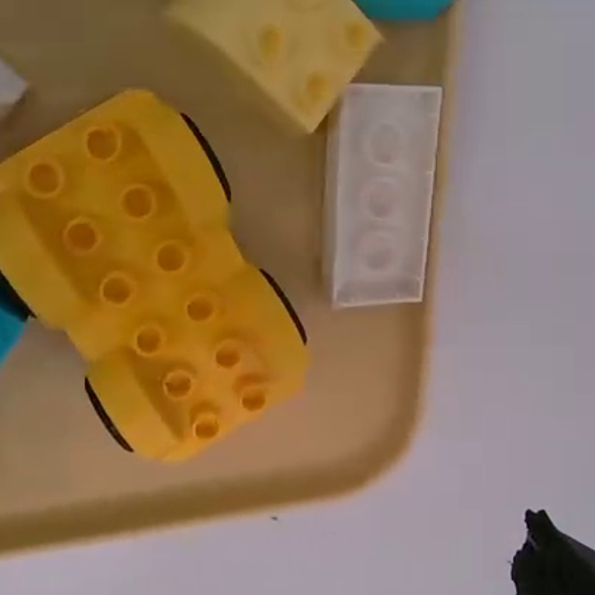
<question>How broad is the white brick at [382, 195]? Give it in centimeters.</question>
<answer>around 3.4 centimeters</answer>
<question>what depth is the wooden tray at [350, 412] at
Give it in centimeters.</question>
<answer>around 20.5 centimeters</answer>
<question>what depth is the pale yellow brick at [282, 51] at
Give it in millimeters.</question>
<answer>around 144 millimeters</answer>
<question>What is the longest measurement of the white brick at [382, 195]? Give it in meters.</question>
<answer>around 0.065 meters</answer>
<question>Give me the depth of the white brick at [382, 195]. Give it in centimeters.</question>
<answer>around 17.3 centimeters</answer>
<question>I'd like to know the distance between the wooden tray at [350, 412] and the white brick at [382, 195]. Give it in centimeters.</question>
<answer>around 7.7 centimeters</answer>
